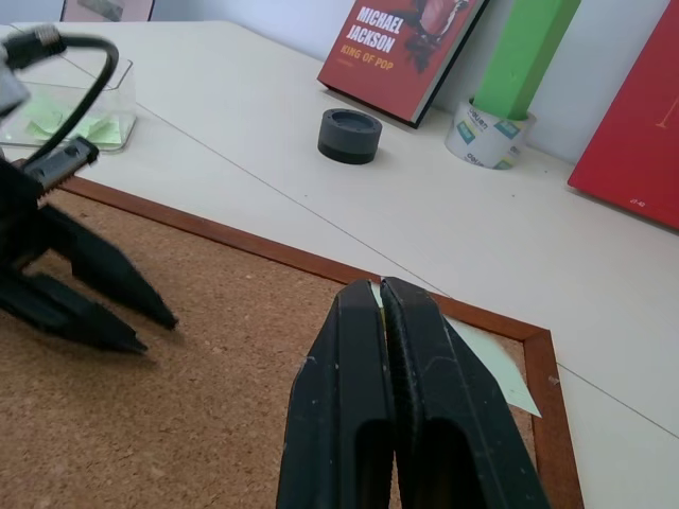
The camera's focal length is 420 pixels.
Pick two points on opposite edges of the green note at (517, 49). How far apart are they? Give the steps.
Actual size ≈ 6.3 cm
Opposite edges: (500, 41), (549, 64)
Size in the image = √((549 - 500)² + (64 - 41)²) = 54 px
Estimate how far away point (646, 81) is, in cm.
44.5
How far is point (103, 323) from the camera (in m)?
0.181
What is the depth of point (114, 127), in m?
0.390
